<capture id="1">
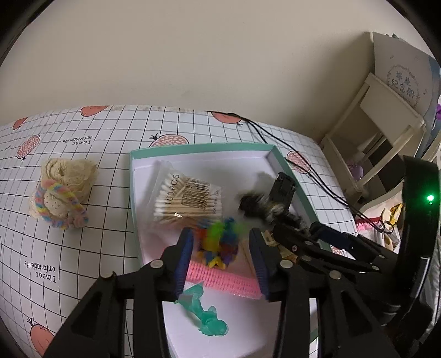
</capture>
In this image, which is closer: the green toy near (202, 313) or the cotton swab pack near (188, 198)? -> the green toy
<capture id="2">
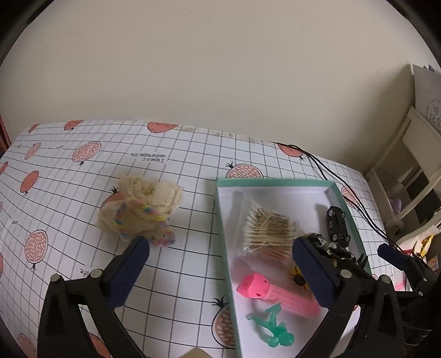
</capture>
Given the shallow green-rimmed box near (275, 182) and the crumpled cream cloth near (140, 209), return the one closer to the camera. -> the crumpled cream cloth
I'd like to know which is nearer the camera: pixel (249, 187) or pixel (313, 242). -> pixel (313, 242)
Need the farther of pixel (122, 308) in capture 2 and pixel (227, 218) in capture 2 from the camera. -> pixel (227, 218) in capture 2
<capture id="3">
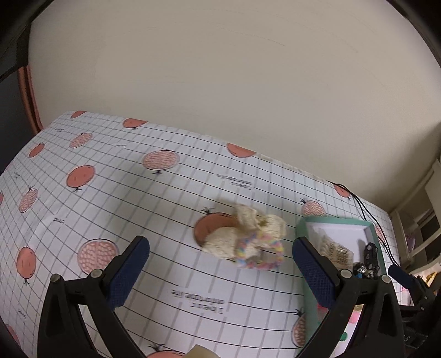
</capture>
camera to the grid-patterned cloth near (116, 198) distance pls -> approx. 24.4 cm
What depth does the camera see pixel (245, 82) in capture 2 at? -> approx. 30.4 cm
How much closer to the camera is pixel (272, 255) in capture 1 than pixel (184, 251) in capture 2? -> 10.5 cm
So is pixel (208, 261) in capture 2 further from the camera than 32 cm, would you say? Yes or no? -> no
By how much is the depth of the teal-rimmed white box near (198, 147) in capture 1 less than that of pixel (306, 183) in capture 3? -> 12.2 cm
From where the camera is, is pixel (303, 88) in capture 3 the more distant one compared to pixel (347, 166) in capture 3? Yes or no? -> no
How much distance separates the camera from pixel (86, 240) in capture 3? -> approx. 18.7 cm
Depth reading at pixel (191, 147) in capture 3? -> approx. 35.4 cm
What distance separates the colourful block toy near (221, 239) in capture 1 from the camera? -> approx. 15.2 cm
